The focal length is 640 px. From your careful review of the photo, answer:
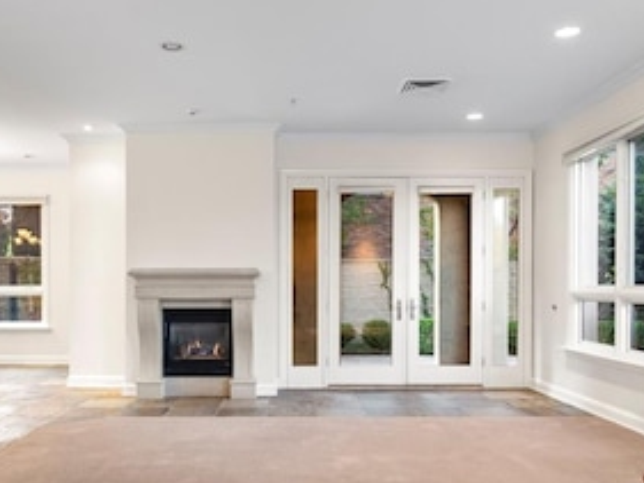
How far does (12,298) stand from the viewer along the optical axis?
363 inches

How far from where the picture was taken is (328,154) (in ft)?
24.1

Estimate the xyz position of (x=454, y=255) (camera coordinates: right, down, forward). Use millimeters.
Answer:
(1474, 188, 7342)

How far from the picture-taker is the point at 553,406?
6088 mm

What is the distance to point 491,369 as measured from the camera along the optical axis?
7.22 metres

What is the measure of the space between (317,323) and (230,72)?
3100 millimetres

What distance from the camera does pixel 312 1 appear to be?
3.92 metres

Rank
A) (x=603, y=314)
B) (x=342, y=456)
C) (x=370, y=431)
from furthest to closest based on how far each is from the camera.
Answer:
(x=603, y=314) > (x=370, y=431) > (x=342, y=456)

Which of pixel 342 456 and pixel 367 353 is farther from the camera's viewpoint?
pixel 367 353

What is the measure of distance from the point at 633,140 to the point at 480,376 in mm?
3054

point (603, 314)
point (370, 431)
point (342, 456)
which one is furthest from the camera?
point (603, 314)

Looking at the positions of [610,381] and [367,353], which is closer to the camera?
[610,381]

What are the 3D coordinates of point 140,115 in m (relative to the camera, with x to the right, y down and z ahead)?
(-1.80, -1.22, 6.36)

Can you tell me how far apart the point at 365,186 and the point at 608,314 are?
113 inches

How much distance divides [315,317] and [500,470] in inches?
141

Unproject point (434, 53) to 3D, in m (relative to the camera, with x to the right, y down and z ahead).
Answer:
(0.80, -1.34, 4.86)

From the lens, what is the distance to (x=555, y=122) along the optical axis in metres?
6.78

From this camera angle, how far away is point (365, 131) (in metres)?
7.20

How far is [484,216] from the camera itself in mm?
7326

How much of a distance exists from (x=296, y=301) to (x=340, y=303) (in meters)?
0.50

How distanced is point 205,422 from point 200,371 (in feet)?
4.93

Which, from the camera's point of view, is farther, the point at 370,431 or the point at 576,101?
the point at 576,101

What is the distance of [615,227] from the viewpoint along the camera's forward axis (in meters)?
5.63
